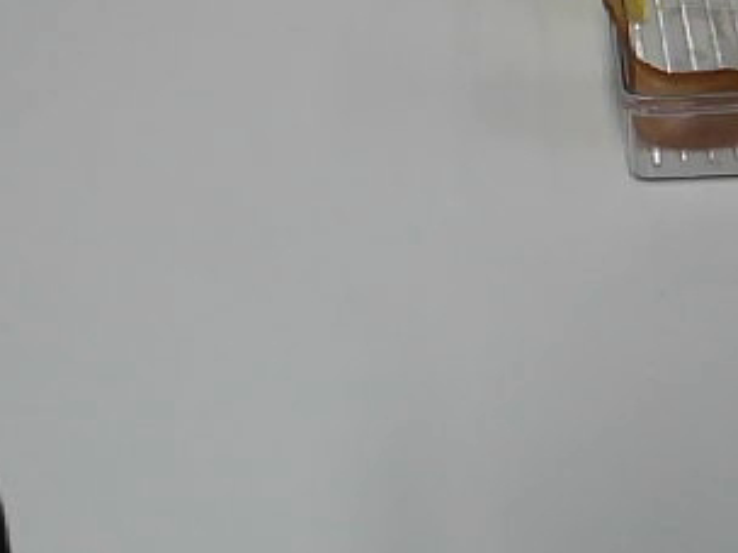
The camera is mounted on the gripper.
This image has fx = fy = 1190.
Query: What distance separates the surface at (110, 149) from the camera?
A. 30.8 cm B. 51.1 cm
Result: B.
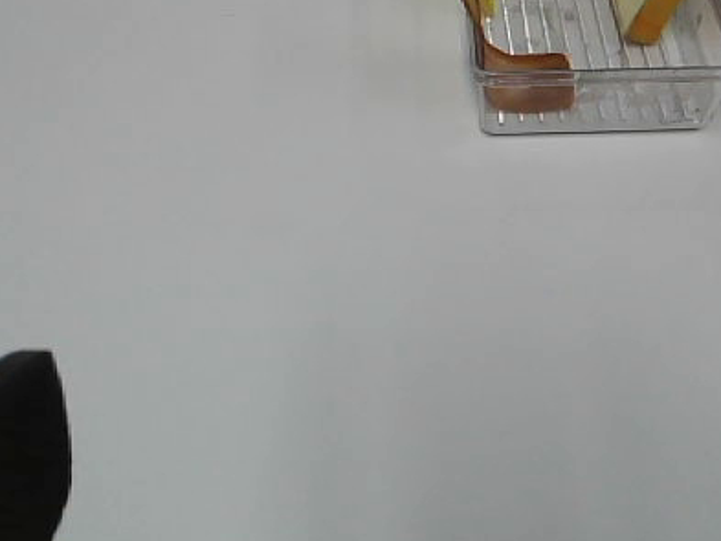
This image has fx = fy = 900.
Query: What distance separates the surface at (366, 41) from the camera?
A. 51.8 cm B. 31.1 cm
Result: A.
